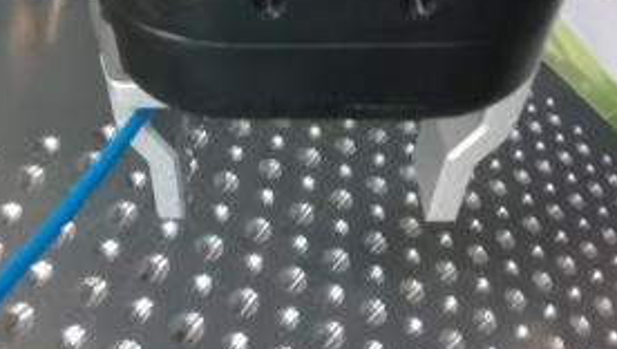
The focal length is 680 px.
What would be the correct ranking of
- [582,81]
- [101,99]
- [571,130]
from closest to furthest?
1. [101,99]
2. [571,130]
3. [582,81]

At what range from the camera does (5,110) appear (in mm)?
202

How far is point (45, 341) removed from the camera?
0.536 feet

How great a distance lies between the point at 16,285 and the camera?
0.554 ft

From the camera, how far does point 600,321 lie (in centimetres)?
26.6

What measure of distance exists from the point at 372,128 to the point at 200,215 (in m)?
0.097

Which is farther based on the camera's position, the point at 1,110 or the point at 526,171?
the point at 526,171

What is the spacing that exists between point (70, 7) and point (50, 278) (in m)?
0.116

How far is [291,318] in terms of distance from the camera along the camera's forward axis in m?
0.201

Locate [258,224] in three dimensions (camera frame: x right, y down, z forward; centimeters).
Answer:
(-1.6, 1.6, 21.9)

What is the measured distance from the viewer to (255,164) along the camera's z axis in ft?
0.776

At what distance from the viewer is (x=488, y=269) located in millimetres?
256

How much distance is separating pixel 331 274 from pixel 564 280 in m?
0.105

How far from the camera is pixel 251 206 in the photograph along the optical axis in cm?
22.3

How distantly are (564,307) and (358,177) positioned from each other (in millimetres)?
90

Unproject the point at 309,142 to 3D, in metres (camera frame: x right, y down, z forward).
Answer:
(0.000, -0.012, 0.257)

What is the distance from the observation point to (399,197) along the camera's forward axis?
0.260 m

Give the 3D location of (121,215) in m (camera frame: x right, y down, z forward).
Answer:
(-0.055, 0.012, 0.197)

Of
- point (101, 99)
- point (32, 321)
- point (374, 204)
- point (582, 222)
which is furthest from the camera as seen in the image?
point (582, 222)

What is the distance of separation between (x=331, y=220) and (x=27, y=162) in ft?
0.333

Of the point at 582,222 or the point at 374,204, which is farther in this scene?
the point at 582,222

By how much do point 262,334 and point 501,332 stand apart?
0.091 meters

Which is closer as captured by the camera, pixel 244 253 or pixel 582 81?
pixel 244 253
